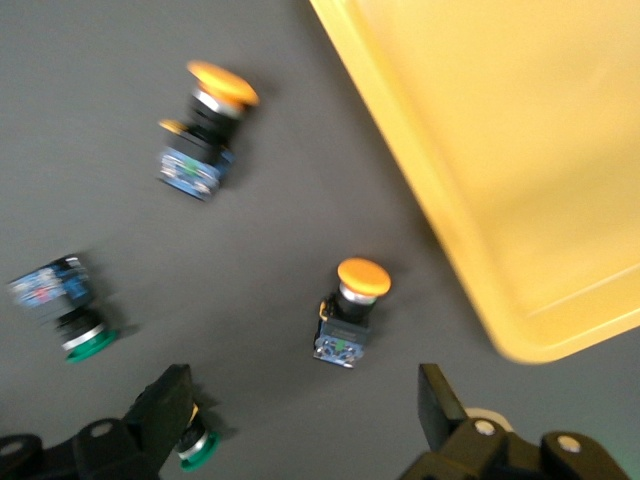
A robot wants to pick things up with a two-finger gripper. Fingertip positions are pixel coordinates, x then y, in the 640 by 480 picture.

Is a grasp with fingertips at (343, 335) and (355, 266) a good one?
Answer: No

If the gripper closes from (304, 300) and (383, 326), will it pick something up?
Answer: Yes

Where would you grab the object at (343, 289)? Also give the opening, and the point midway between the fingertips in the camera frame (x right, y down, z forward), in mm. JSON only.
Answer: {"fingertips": [[309, 296], [382, 316]], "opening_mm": 59, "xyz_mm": [18, 50, 300]}

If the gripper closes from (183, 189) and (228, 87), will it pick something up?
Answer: No

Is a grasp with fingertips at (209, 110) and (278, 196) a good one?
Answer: No

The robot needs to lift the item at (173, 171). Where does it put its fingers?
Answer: [[162, 107], [252, 155]]

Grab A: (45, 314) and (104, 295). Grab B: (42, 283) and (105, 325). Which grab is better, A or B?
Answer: A

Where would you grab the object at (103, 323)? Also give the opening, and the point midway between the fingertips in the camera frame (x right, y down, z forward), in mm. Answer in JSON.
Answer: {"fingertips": [[36, 260], [107, 347]], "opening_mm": 90, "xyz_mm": [-203, 52, 312]}

